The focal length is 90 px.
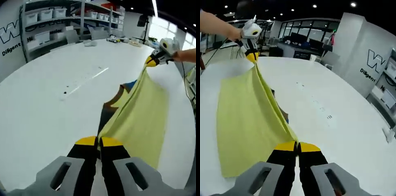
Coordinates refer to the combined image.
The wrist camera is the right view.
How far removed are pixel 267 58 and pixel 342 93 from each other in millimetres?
639

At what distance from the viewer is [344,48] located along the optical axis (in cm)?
181.9

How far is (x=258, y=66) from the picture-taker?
1.574 feet

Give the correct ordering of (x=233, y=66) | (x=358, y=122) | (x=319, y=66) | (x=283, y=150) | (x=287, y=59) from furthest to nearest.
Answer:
(x=319, y=66)
(x=287, y=59)
(x=233, y=66)
(x=358, y=122)
(x=283, y=150)

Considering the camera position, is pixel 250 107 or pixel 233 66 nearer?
pixel 250 107

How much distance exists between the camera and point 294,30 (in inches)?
170.50

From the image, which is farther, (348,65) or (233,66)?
(348,65)

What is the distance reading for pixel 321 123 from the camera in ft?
0.877

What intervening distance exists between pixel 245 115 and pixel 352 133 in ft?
1.204

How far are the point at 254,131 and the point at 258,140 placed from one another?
24 mm

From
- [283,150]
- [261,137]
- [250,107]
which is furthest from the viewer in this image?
[250,107]

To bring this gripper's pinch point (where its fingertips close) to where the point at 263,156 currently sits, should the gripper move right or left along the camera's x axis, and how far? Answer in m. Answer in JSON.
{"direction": "left", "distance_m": 0.078}

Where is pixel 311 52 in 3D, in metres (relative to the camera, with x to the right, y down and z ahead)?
(0.380, -1.296, 2.200)

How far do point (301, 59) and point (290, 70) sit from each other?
428mm

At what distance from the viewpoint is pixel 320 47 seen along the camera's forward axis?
8.164 ft

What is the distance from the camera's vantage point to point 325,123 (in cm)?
27.5

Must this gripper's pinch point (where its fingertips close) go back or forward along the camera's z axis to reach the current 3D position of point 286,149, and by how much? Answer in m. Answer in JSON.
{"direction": "back", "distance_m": 0.045}

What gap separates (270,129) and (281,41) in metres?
3.108

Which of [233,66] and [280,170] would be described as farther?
[233,66]

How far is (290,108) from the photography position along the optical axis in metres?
0.283

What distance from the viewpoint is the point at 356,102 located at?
479 mm

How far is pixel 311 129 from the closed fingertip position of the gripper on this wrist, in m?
0.124

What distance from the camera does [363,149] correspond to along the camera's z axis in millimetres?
212

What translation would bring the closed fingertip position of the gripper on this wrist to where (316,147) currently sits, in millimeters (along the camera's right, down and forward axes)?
(12, -7, -42)

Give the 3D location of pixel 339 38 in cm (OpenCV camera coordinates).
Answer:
(119.8, -172.6, 182.4)

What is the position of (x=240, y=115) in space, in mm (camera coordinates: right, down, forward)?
(-153, 45, 193)

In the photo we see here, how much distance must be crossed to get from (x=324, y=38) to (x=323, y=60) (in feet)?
5.905
